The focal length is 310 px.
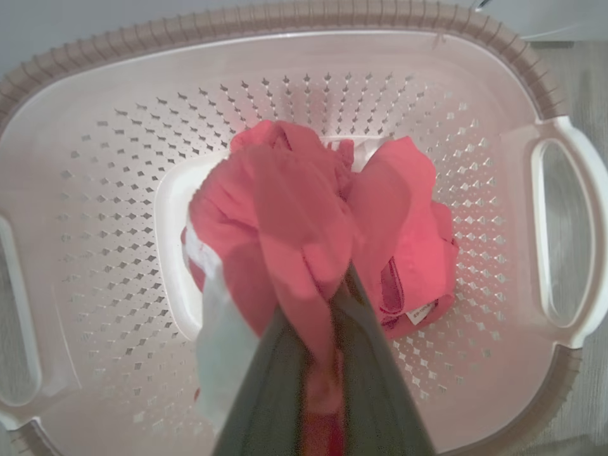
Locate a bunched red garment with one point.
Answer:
(284, 209)

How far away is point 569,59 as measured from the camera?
0.29 meters

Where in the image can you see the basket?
[246,22]

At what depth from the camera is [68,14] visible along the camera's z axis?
5.94 inches

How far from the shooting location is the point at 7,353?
1.025ft

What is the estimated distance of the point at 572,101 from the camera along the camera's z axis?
294 millimetres

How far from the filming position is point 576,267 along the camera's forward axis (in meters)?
0.31
